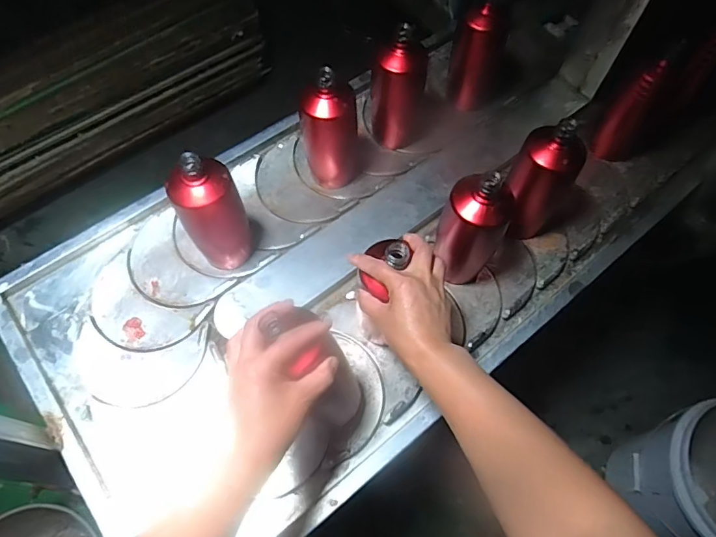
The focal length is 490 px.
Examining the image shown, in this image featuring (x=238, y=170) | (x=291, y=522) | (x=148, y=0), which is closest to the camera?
(x=291, y=522)

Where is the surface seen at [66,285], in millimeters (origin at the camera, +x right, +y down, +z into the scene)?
(-434, 26, 725)

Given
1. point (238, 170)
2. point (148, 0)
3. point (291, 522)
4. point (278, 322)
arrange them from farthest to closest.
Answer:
point (148, 0) → point (238, 170) → point (291, 522) → point (278, 322)

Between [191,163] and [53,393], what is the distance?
1.189 feet

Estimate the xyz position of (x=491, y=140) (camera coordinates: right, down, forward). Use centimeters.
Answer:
(22.3, -21.4, 81.3)

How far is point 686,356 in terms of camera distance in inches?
49.48

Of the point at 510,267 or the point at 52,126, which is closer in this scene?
the point at 510,267

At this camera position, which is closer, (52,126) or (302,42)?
(52,126)

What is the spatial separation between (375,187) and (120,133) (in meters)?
1.133

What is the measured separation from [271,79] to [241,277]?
1.246 metres

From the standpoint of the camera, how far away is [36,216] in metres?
1.552

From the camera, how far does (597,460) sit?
1295mm

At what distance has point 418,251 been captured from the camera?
0.531 m

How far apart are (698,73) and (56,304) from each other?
3.524ft

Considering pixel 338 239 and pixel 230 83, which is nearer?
pixel 338 239

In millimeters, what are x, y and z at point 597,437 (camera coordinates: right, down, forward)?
(643, 452, 1305)

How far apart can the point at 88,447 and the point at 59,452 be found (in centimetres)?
3.2

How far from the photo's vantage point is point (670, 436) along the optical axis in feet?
3.294

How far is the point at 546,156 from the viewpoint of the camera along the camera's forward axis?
633 mm

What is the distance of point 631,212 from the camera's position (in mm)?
794

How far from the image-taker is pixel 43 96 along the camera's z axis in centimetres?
131.0

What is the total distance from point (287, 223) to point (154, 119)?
108.7 cm

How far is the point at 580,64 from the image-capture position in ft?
2.850
